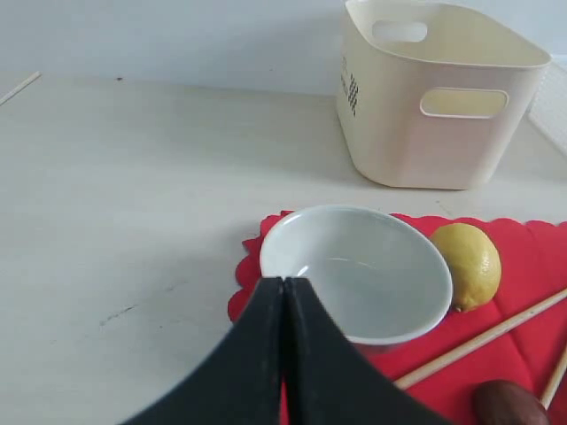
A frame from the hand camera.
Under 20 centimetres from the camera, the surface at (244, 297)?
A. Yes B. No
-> B. No
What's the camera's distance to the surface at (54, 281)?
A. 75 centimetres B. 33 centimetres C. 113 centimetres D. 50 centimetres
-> B. 33 centimetres
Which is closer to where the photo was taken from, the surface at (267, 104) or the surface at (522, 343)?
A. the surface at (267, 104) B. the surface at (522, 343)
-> B. the surface at (522, 343)
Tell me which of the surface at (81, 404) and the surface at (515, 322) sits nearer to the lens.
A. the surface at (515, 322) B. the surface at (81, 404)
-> B. the surface at (81, 404)
